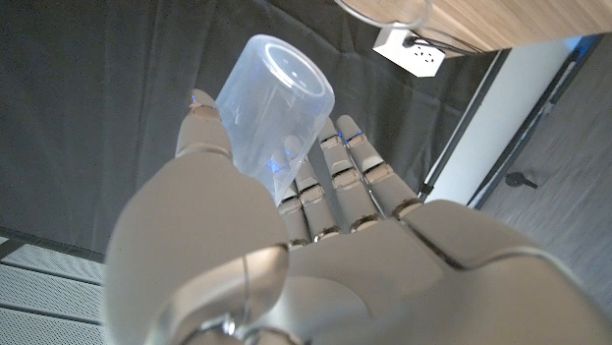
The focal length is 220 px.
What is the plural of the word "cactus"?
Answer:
The plural of "cactus" is "cacti", though "cactuses" is also accepted.
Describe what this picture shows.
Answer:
A grey robotic hand is by a translucent plastic cup, with dark cloth behind it and a white power strip near a wooden surface.
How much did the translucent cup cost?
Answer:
The photo doesn't show what the cup cost, so I can't tell.
How far off is the white power strip located at (413,50) from whoever took this picture in cm? Return JSON.
Answer:
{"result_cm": 49.6}
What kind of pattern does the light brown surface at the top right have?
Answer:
Wood grain
